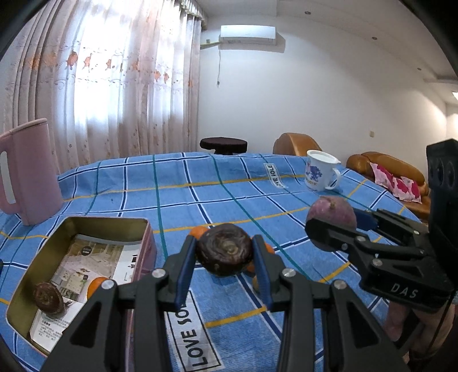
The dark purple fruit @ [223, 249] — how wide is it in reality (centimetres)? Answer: 3.5 cm
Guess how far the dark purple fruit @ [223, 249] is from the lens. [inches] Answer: 4.2 in
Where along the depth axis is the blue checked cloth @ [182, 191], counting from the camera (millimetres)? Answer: 382 mm
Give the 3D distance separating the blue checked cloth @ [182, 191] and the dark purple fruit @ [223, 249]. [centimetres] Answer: 29.4 cm
